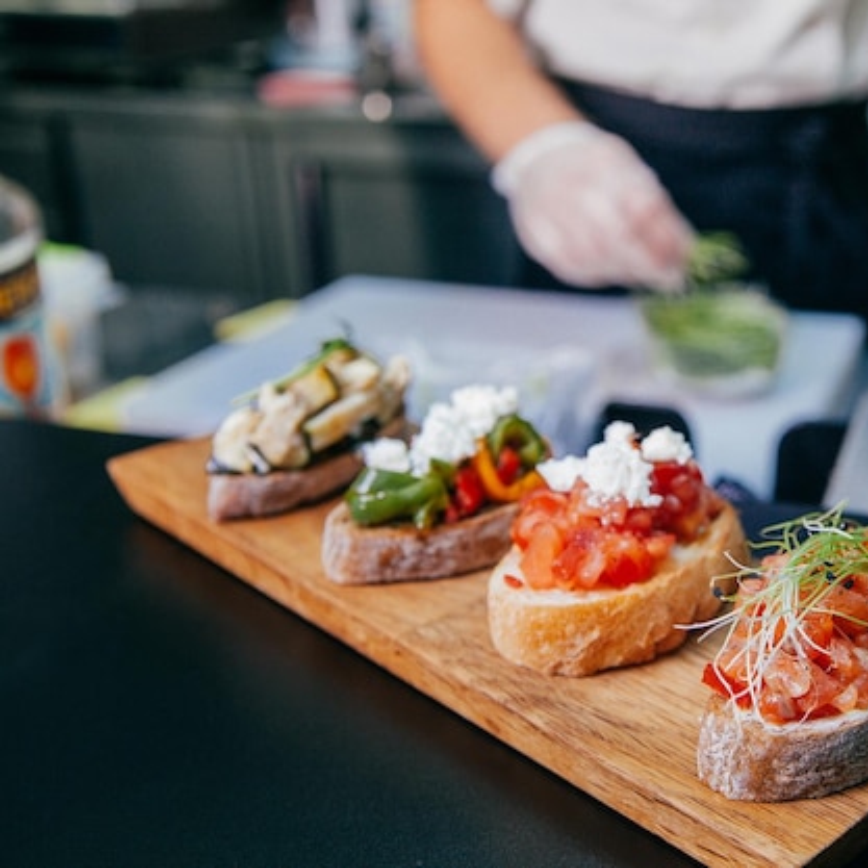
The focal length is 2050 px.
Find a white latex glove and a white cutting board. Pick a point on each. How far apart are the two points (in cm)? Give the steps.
White latex glove: at (592, 209), depth ≈ 154.3 cm
White cutting board: at (529, 359), depth ≈ 162.3 cm
Gap across the image ≈ 12.2 cm
Depth gap = 162.3 − 154.3 = 8.0 cm
Total distance = √(gap across the image² + depth gap²) = √(12.2² + 8.0²) = 14.6 cm
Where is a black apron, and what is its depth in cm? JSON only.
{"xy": [764, 190], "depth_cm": 189.8}
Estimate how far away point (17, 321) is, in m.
1.451
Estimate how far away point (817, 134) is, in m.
1.872
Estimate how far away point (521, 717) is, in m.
1.056
